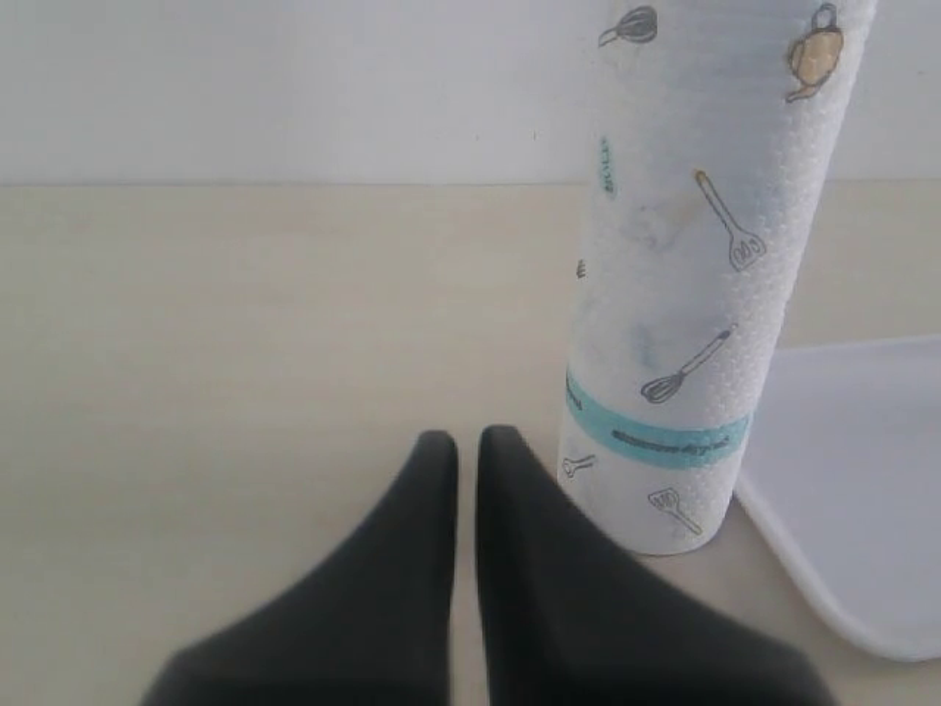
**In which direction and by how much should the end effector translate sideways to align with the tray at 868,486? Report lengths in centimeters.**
19.6 cm right

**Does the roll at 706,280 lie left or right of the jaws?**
right

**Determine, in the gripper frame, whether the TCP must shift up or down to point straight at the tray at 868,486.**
down

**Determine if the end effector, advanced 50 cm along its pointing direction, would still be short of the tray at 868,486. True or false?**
false

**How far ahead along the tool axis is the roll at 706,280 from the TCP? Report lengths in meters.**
~0.136 m

